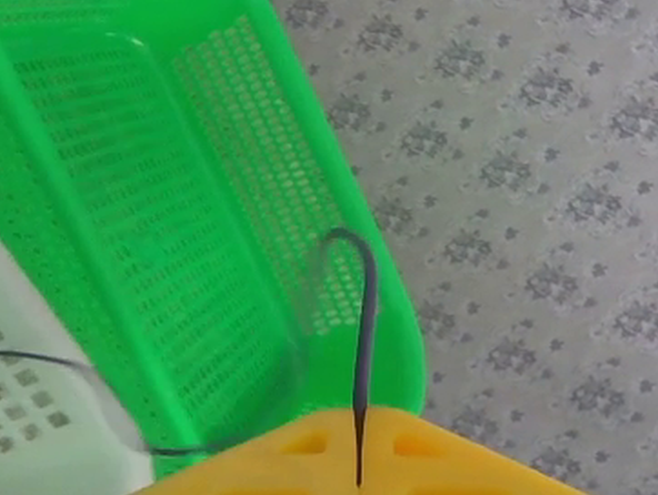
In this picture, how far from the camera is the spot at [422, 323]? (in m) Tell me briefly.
From where the picture was taken, the spot at [422, 323] is about 0.750 metres away.
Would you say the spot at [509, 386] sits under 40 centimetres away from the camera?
no
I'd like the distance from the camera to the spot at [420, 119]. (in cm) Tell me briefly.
In this image, the depth of the spot at [420, 119] is roughly 70.3 centimetres.
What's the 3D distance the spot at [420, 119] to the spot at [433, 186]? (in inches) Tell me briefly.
The distance separating the spot at [420, 119] and the spot at [433, 186] is roughly 2.7 inches.
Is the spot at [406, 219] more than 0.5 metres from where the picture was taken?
yes
